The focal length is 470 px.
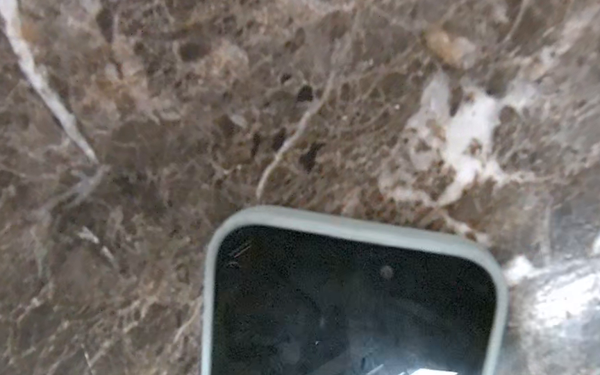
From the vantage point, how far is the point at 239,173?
124mm

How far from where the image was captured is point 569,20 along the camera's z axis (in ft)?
0.331

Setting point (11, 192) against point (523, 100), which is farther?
point (11, 192)

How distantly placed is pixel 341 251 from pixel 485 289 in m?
0.036

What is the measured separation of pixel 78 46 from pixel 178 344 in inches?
3.07

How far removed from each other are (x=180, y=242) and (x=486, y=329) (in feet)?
0.271

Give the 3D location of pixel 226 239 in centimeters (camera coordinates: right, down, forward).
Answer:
(-1.7, 1.2, 11.6)

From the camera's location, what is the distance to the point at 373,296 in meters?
0.111

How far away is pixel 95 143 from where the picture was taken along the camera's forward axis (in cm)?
13.1

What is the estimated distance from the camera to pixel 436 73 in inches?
4.30

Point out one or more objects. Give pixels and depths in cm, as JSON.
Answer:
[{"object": "phone case", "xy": [350, 218], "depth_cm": 11.4}]

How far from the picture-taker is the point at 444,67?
109mm

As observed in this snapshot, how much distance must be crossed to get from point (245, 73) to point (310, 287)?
0.052 m

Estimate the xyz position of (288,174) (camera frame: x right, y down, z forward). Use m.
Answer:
(-0.002, -0.003, 0.121)

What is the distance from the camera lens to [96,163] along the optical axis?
132mm

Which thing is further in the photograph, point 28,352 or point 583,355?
point 28,352

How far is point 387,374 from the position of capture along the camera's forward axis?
0.114 metres

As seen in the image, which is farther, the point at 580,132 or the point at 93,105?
the point at 93,105
